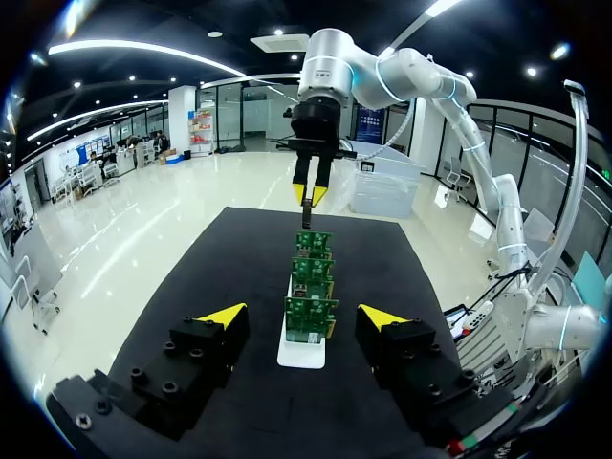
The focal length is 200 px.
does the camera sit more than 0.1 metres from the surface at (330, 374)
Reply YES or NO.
YES

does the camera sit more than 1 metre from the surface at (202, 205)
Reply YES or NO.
YES

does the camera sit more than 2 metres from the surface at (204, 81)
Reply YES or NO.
YES

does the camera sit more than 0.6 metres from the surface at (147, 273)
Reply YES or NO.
YES

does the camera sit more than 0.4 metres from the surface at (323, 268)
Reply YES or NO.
NO

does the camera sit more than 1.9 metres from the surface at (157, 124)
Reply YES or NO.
YES

